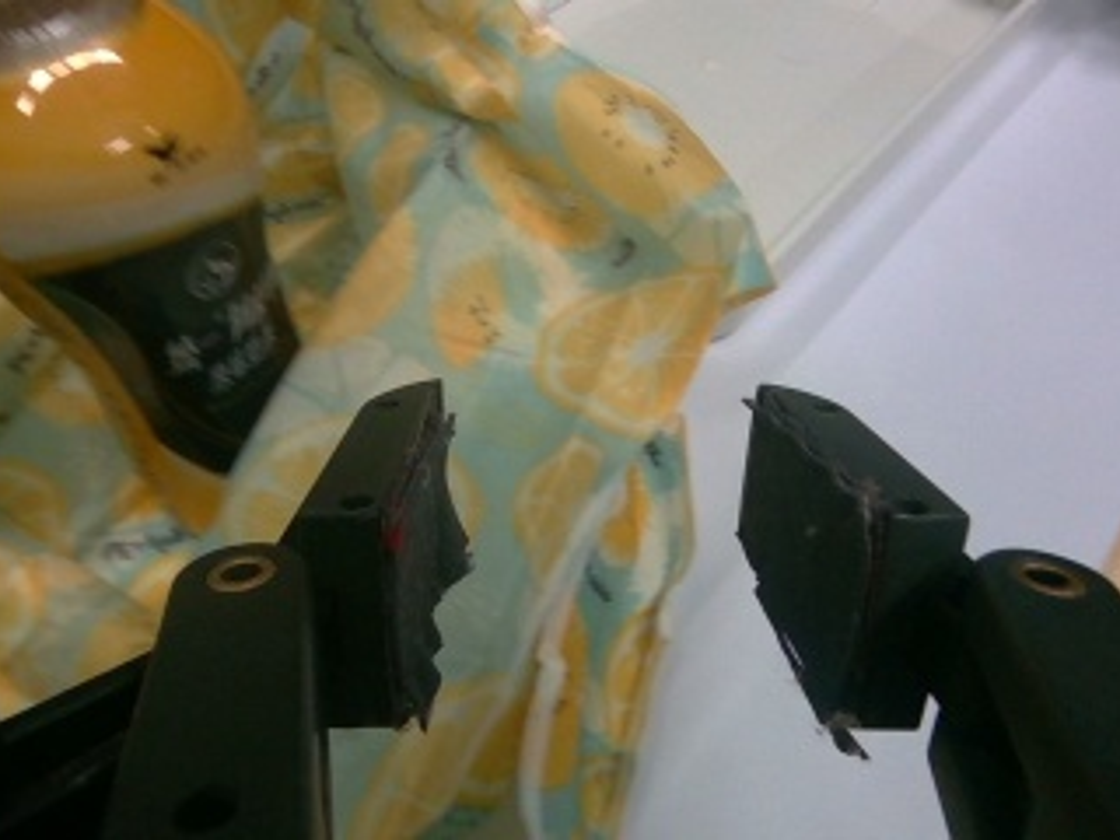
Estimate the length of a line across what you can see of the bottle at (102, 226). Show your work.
Physical span ≈ 5.5 cm
Opposite edges: (14, 302), (245, 104)
Span in pixels = √((245 − 14)² + (302 − 104)²) = 304 px
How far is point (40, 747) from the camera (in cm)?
6.2
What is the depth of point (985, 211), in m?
0.309
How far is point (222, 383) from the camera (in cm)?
16.7
